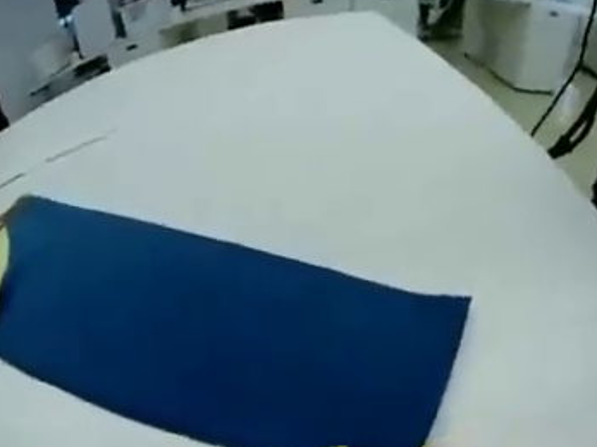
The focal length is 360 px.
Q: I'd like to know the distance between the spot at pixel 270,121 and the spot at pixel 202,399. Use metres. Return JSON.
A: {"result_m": 0.259}
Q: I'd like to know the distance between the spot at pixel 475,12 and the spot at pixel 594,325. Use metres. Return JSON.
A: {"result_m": 3.384}
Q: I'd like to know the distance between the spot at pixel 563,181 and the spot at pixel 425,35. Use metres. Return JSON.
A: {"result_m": 4.352}
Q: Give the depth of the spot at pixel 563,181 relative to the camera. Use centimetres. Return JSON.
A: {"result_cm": 20.3}
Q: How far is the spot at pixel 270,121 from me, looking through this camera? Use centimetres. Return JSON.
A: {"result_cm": 33.3}
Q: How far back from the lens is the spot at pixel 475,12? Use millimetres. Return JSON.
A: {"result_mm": 2555}
